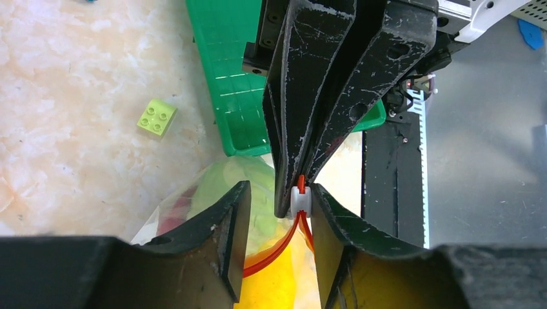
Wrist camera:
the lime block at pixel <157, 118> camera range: 0.354 metres
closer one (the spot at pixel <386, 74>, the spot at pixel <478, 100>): The spot at pixel <386, 74>
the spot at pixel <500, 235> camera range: 0.521 metres
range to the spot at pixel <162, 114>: 0.356 metres
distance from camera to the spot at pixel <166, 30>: 0.399 metres
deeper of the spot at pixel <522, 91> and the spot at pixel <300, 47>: The spot at pixel <522, 91>
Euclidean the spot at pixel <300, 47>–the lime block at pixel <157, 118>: 0.299 metres
